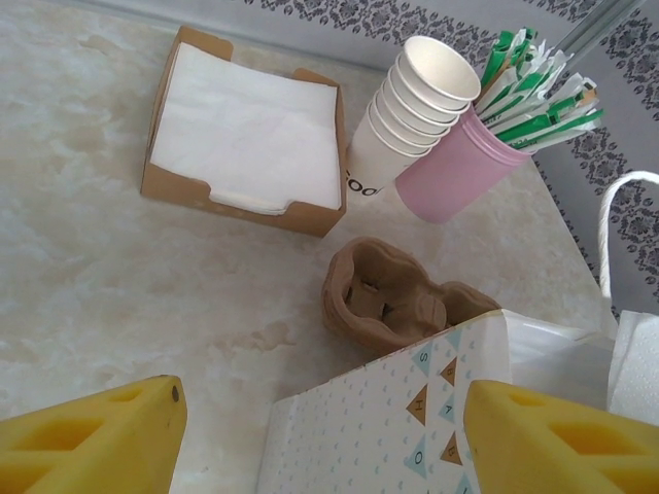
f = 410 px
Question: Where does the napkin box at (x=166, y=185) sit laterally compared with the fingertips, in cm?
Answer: Left 15.5cm.

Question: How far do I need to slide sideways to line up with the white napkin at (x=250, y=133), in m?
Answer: Left 0.083m.

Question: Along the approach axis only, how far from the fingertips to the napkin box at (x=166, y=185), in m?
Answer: 0.309m.

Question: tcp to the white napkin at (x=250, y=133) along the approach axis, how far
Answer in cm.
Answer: 38.8cm.

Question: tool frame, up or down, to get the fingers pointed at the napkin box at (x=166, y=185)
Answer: Down.

